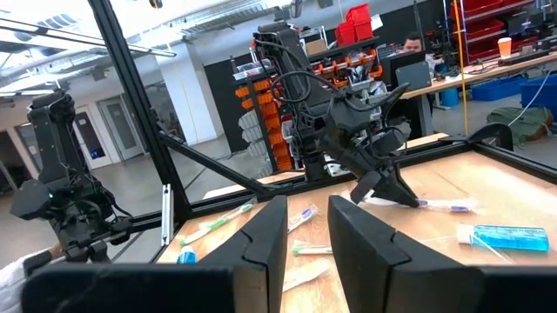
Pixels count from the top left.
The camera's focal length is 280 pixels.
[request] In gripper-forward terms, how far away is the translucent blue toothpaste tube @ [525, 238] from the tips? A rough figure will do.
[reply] Estimated 7 in.
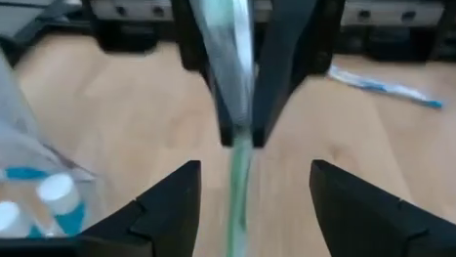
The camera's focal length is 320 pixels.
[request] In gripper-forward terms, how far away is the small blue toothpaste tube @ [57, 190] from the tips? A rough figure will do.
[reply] Estimated 4 in.
